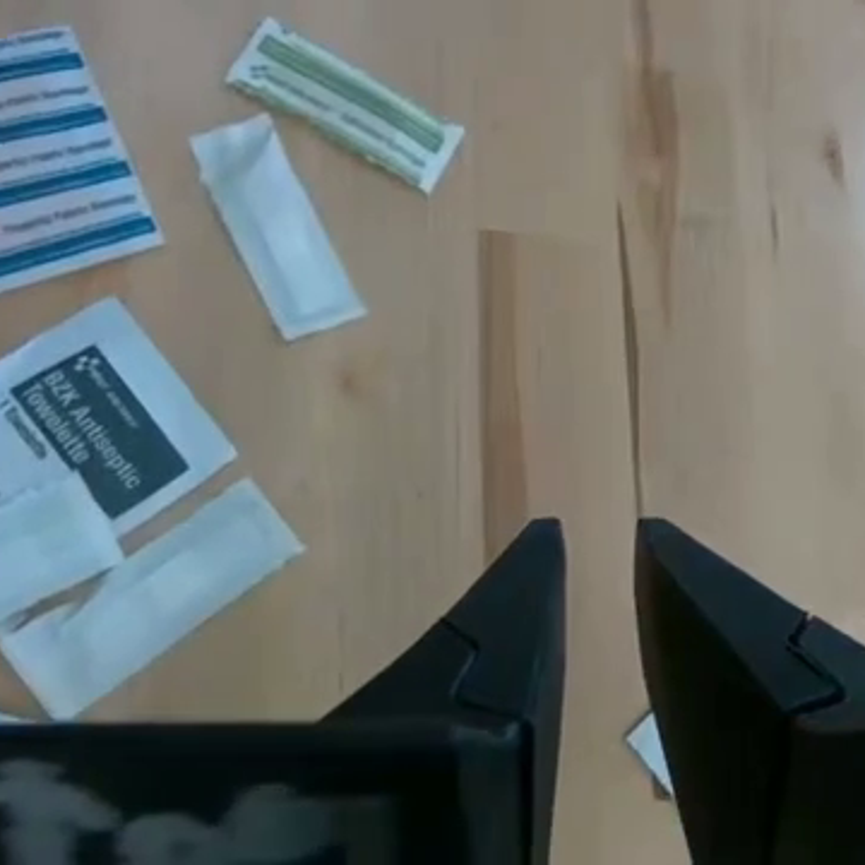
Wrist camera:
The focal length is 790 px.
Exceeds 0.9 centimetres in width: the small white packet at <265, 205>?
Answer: yes
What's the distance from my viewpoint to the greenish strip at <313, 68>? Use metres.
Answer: about 0.214 metres
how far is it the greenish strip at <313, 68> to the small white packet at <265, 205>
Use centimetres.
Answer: about 4.4 centimetres
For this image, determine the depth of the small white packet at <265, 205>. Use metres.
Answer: about 0.201 metres
